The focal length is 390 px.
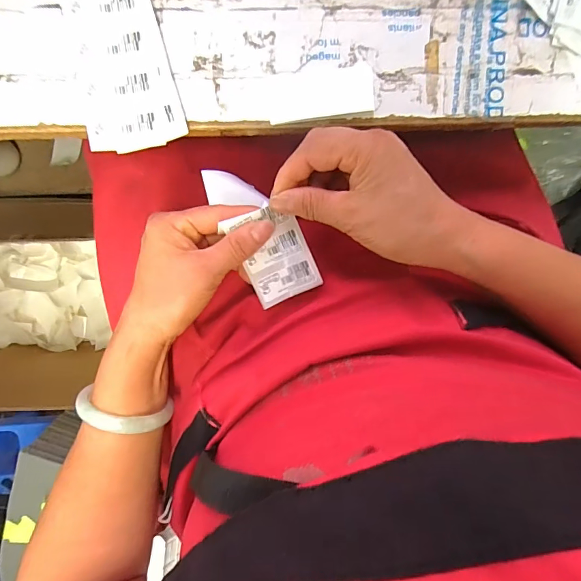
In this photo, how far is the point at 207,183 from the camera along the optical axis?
0.301 m

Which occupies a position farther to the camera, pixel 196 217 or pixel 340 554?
pixel 196 217

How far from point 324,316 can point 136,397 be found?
0.148 m

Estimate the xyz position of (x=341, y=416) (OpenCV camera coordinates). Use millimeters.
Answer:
(31, 75, 230)

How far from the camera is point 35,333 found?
0.950 meters

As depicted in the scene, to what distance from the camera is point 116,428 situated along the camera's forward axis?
27.4cm

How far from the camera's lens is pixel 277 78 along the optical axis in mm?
283

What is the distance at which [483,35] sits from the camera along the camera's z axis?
0.290 meters

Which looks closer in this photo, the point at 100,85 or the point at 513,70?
the point at 100,85

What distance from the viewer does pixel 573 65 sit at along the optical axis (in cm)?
29.9

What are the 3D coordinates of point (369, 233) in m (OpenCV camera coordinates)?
(0.050, -0.036, 0.248)

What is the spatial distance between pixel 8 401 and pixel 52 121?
94.8cm

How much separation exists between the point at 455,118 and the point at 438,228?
0.401 ft

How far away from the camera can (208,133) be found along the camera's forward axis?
29.1cm

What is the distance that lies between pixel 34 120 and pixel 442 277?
1.032 feet

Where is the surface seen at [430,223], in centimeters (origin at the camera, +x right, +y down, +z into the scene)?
(8.4, -4.0, 23.3)

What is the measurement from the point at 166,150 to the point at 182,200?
1.73 inches

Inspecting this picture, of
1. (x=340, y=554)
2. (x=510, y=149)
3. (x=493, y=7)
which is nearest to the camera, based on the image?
(x=340, y=554)

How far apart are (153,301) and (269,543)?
0.160m

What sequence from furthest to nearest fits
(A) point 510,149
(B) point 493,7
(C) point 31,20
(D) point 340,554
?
1. (A) point 510,149
2. (B) point 493,7
3. (C) point 31,20
4. (D) point 340,554

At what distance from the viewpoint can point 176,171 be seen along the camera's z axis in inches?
13.37

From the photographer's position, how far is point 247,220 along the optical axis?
0.280 meters
